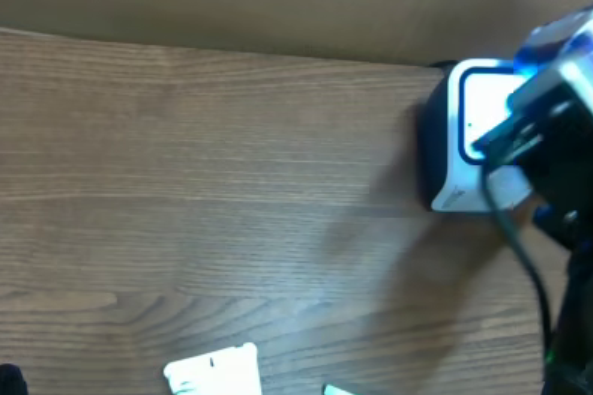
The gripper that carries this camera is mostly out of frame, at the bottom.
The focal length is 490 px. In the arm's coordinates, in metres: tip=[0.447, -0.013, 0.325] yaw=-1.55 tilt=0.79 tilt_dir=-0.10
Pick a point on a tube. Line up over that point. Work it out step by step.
Tube: pixel (215, 379)
Going straight down, the gripper lands at: (222, 387)
Offset right in the image ≈ -0.006 m
Offset up in the image ≈ 0.006 m
Image right, in the arm's axes = (cos(yaw), sin(yaw)) = (cos(-1.55), sin(-1.55)) = (0.021, -1.000)
Image up, in the arm's axes = (-sin(yaw), cos(yaw)) = (1.000, 0.021)
Move = offset right × image right + offset up × image up = -0.006 × (0.021, -1.000) + 0.006 × (1.000, 0.021) = (0.006, 0.006) m
Target = tip + move = (0.447, -0.013) + (0.006, 0.006) = (0.453, -0.007) m
Distance to move = √(0.006² + 0.006²) = 0.008 m
Lined up already (within 0.02 m)? 0.008 < 0.02, so yes
